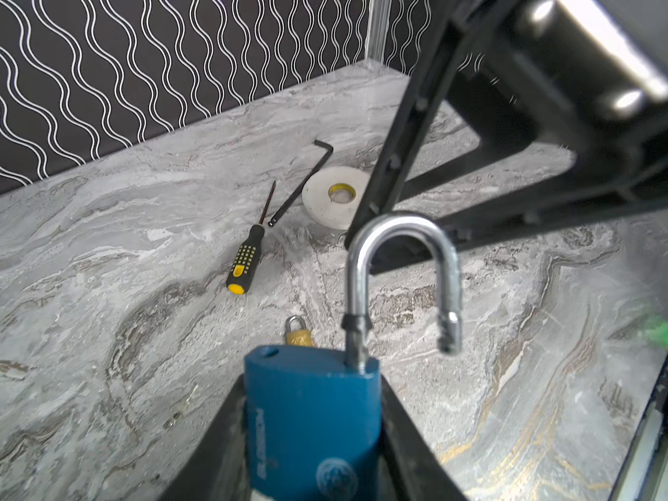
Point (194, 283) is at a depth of 13.0 inches.
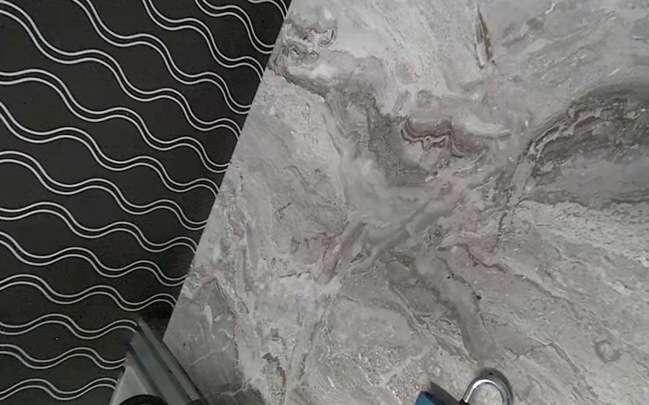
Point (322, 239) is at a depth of 17.1 inches.
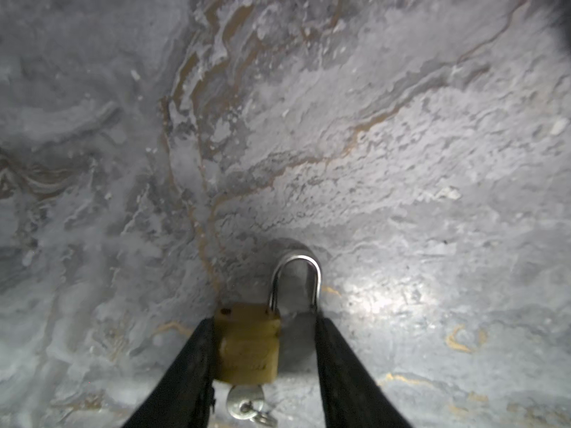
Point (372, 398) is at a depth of 2.7 inches.
